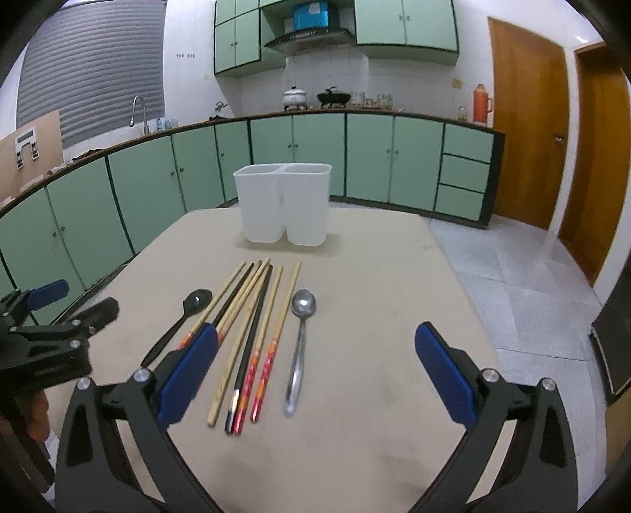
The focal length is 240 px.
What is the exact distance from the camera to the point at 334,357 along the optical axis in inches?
8.72

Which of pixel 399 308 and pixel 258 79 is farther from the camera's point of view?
pixel 258 79

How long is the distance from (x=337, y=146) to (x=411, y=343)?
6.014 feet

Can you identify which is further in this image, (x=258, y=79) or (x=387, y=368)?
(x=258, y=79)

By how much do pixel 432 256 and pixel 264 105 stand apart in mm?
2749

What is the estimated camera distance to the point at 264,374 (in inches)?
7.87

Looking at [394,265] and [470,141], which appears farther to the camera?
[470,141]

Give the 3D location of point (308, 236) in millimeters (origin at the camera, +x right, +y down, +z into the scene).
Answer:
(-15, -36, 393)

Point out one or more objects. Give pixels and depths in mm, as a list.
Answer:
- beige table [375,426]: 158 mm
- metal spoon [301,347]: 227 mm
- white two-compartment holder [282,201]: 377 mm

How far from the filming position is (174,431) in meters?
0.143

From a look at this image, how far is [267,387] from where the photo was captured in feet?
0.633

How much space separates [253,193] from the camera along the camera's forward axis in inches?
14.25

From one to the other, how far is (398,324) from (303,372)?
0.388 feet

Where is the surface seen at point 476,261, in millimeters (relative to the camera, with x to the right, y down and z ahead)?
(971, 13, 1244)

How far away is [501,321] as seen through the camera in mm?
842

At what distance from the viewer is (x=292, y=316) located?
0.271 metres

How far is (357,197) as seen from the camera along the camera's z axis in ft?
6.386

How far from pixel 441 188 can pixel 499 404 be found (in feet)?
6.119
